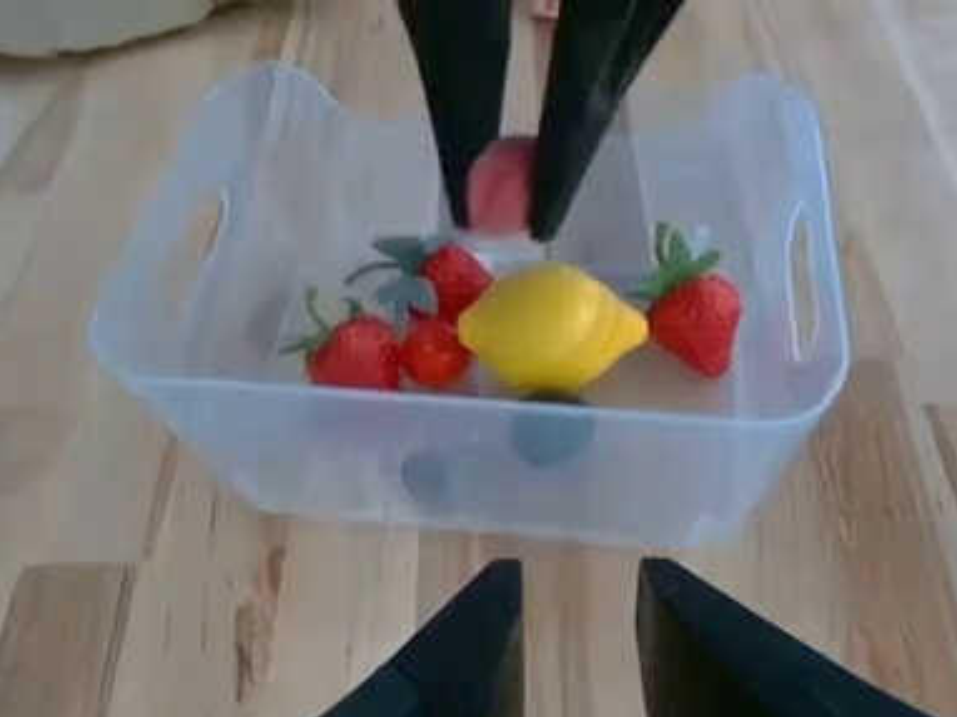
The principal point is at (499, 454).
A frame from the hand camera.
[request] What is the camera-relative position of the yellow lemon, in cm, with the axes x right, y down, z forward?
[reply] (1.2, -4.2, 26.7)
[request] Please provide the camera-relative position of the tupperware as an (x, y, z) triple in cm, using the convention x right, y down, z forward.
[reply] (-8.9, -11.5, 34.0)
